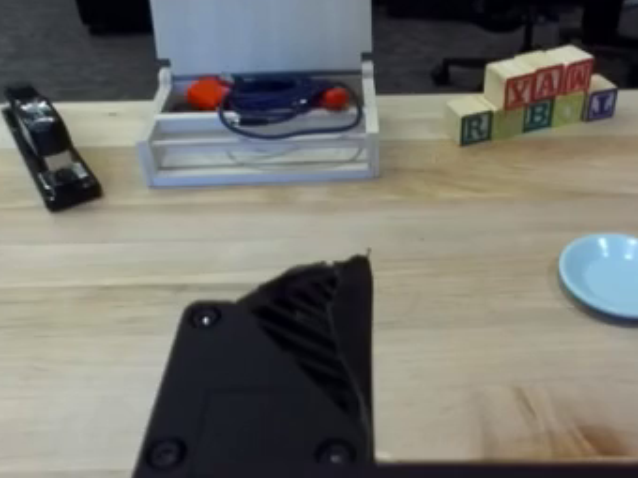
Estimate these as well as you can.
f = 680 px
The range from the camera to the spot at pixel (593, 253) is 0.439 m.
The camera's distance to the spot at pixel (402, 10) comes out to 3.095 m.
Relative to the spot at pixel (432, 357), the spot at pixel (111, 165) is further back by 0.191 m.
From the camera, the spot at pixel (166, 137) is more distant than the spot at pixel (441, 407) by 0.182 m.
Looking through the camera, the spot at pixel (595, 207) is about 0.490 m away.
